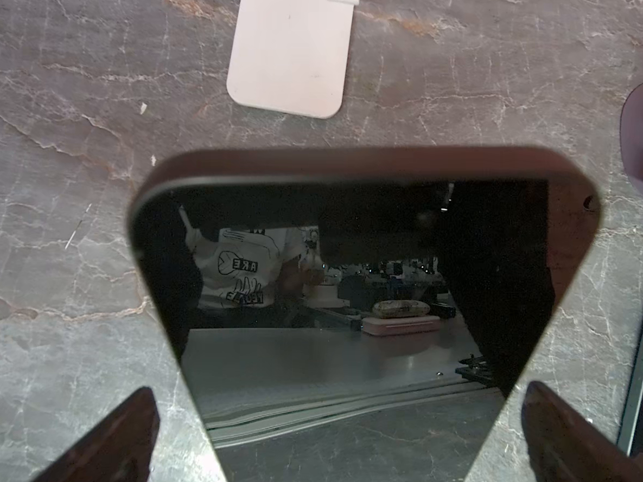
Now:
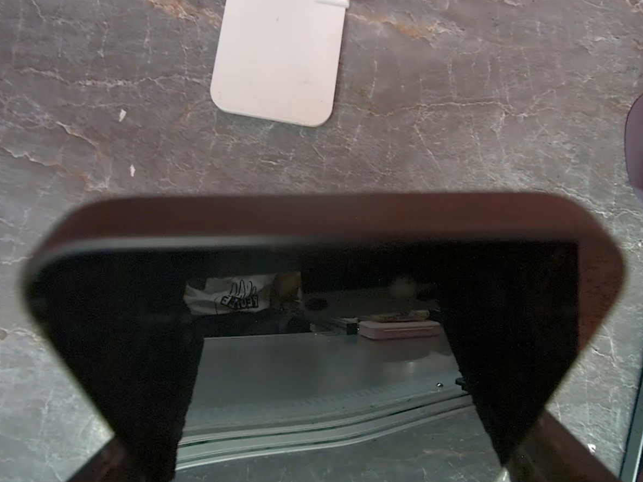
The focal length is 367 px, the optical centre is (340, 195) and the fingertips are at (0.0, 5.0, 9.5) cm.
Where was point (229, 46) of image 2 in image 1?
[243, 43]
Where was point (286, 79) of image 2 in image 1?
[298, 73]
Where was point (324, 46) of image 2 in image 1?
[334, 42]
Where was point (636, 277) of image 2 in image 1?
[630, 260]
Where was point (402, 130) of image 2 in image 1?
[407, 122]
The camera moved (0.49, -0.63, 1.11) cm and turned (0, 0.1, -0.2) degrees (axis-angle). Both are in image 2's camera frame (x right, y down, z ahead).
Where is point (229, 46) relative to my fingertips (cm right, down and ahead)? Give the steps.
Match in image 1: (243, 43)
Lens distortion: small
Without the rotation = (243, 43) rotated by (0, -0.1, 0.2) degrees = (243, 43)
Parallax in x = 243 - 229 = 14 px
Pixels from centre = 243 - 340 = -97 px
Depth = (focal length * move right - pixels from centre * move ahead) / parallax = (367 * 0.49 - (-97) * 1.11) / 14 = (179.83 - (-107.67)) / 14 = 287.5 / 14 = 20.5 cm
Right of the camera: about -6.2 cm
Down from the camera: about -7.8 cm
From the fingertips = (right, down, depth) - fingertips = (-6.2, -7.8, 20.5) - (0.0, 5.0, 9.5) = (-6.2, -12.8, 11.0) cm
If I closed now, would that point be between the fingertips? no
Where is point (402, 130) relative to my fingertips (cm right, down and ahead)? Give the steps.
Match in image 1: (407, 122)
Lens distortion: small
Without the rotation = (407, 122) rotated by (0, -0.1, 0.2) degrees = (407, 122)
Parallax in y = 122 - 130 = -8 px, too small to triangulate
Estimated depth: about 21.1 cm
Right of the camera: about 3.6 cm
Down from the camera: about -3.5 cm
From the fingertips = (right, down, depth) - fingertips = (3.6, -3.5, 21.1) - (0.0, 5.0, 9.5) = (3.6, -8.5, 11.6) cm
If I closed now, would that point be between the fingertips? no
